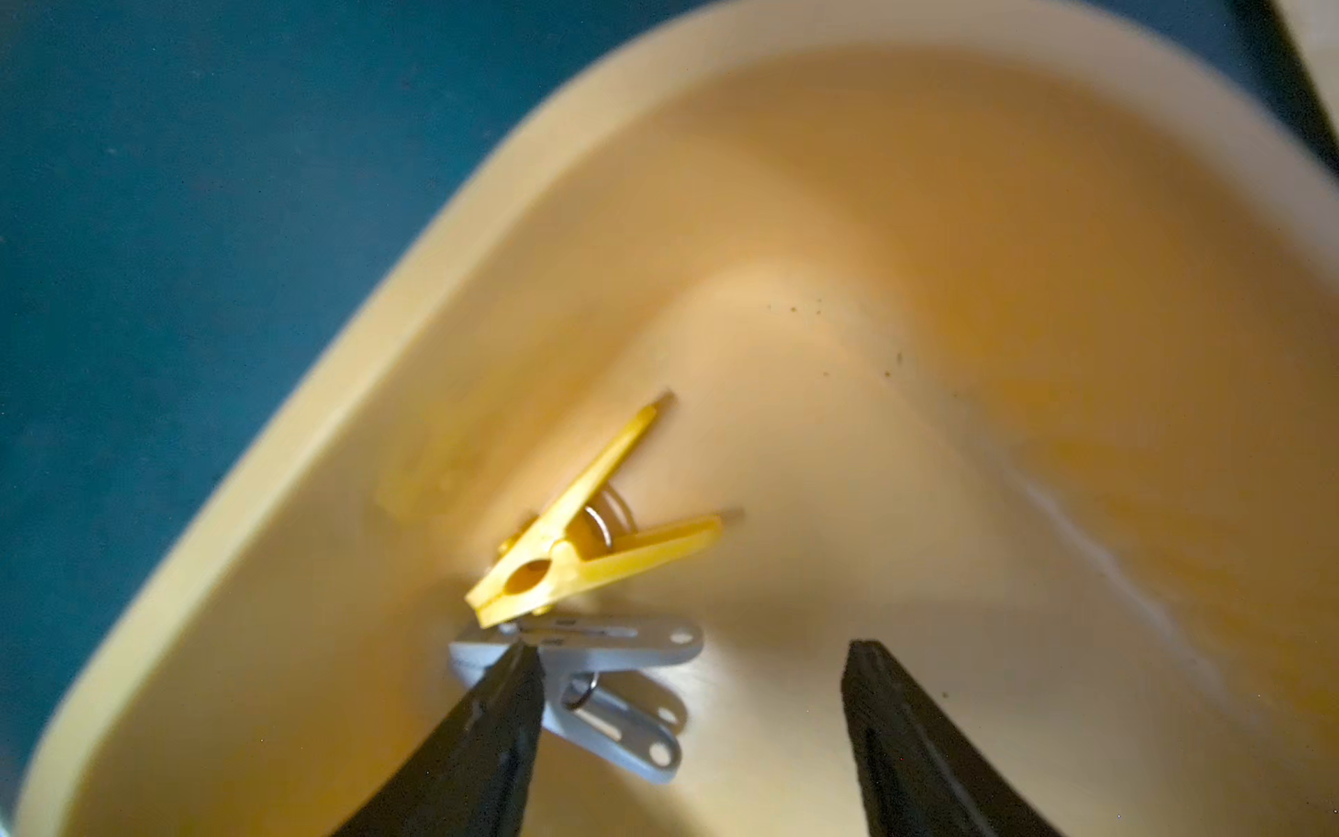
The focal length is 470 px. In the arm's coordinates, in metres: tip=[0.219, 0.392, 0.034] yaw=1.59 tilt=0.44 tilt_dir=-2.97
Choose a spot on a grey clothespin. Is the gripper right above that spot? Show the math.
Grey clothespin: at (623, 637)
Where the gripper would land: (696, 642)
Gap right in the image ≈ -0.017 m
Gap up in the image ≈ 0.001 m
Image right, in the arm's axes = (cos(yaw), sin(yaw)) = (cos(1.59), sin(1.59)) = (-0.019, 1.000)
Image up, in the arm's axes = (-sin(yaw), cos(yaw)) = (-1.000, -0.019)
Move = gap right × image right + gap up × image up = -0.017 × (-0.019, 1.000) + 0.001 × (-1.000, -0.019) = (-0.001, -0.017) m
Goal = tip + move = (0.219, 0.392) + (-0.001, -0.017) = (0.218, 0.375) m
Distance to move = √((-0.001)² + (-0.017)²) = 0.017 m
Lined up (within 0.02 m)? 0.017 < 0.02, so yes
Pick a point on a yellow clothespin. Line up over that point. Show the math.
Yellow clothespin: at (579, 552)
Where the gripper would land: (696, 642)
Gap right in the image ≈ -0.027 m
Gap up in the image ≈ 0.022 m
Image right, in the arm's axes = (cos(yaw), sin(yaw)) = (cos(1.59), sin(1.59)) = (-0.019, 1.000)
Image up, in the arm's axes = (-sin(yaw), cos(yaw)) = (-1.000, -0.019)
Move = gap right × image right + gap up × image up = -0.027 × (-0.019, 1.000) + 0.022 × (-1.000, -0.019) = (-0.021, -0.027) m
Goal = tip + move = (0.219, 0.392) + (-0.021, -0.027) = (0.198, 0.365) m
Distance to move = √((-0.021)² + (-0.027)²) = 0.034 m
Lined up already (within 0.02 m)? 0.034 ≥ 0.02, so no
